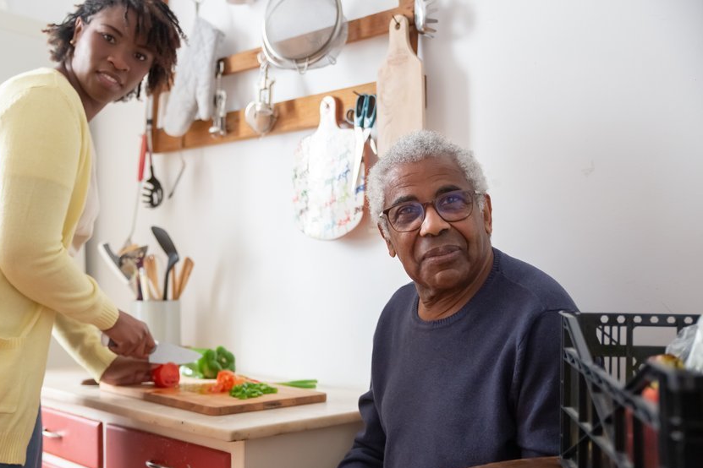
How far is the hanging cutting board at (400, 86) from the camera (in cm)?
150.1
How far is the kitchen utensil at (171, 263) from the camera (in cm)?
202.1
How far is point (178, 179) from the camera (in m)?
2.146
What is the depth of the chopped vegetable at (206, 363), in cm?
176.6
